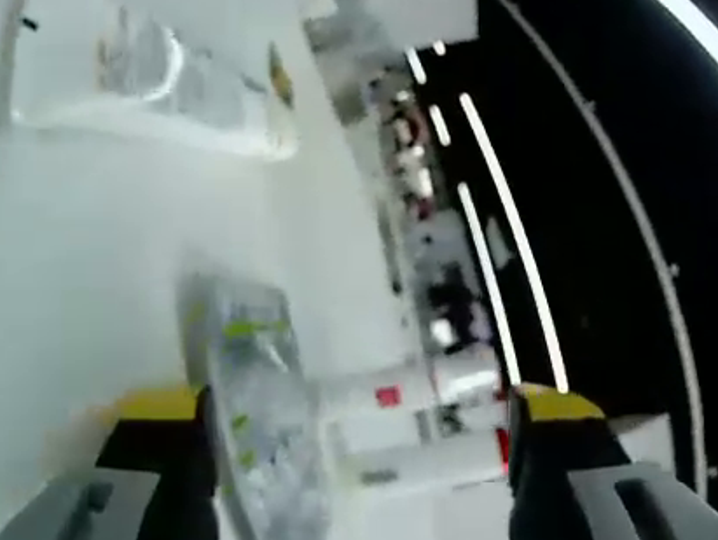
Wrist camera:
- Tell me the distance between the crinkly silvery sachet at [259, 432] and the pale tube at [151, 74]. A rough figure will do. Tell me briefly.
- I'd say 0.16 m.
- Is the crinkly silvery sachet at [259, 432] more than 0.28 m from where the picture was taken? (yes/no)
- No
- Work out how far the pale tube at [151, 74] is from the camera's viewpoint. A rough figure will do. Tell me briefly.
- Approximately 0.10 m.
- distance from camera to the spot at pixel [371, 138]? A rough figure will do. Tell me briefly.
- I'd say 2.98 m.
- Seen from the camera, which is farther off, the spot at pixel [245, 415] or the spot at pixel [362, 156]? Tell me briefly.
- The spot at pixel [362, 156] is further.
- If I drew a straight line from the spot at pixel [371, 9] to the spot at pixel [245, 415], how long would it be? A rough figure will do. Tell me briefly.
- About 4.52 m apart.
- Which one is less deep in the scene, the spot at pixel [193, 172] or the spot at pixel [371, 9]? Tell me briefly.
- The spot at pixel [193, 172] sits closer.
